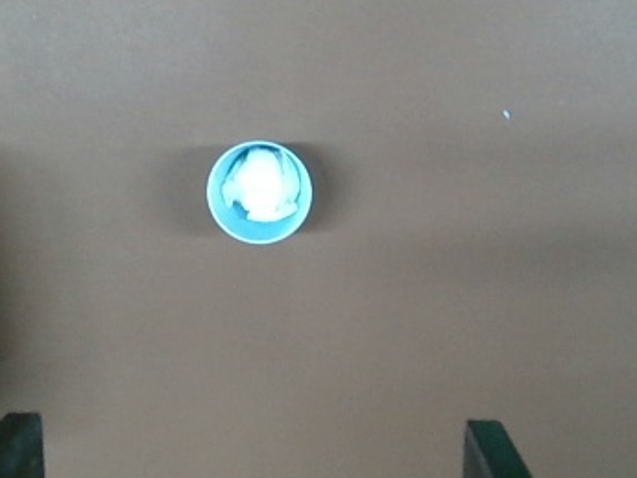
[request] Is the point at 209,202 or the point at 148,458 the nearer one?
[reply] The point at 209,202.
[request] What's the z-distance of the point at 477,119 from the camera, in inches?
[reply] 23.6 in.
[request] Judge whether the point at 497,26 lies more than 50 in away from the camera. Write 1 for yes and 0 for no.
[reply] 0
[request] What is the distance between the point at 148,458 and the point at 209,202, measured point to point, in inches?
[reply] 10.3 in.
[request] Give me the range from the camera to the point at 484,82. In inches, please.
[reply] 23.4 in.
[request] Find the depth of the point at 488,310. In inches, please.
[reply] 25.1 in.
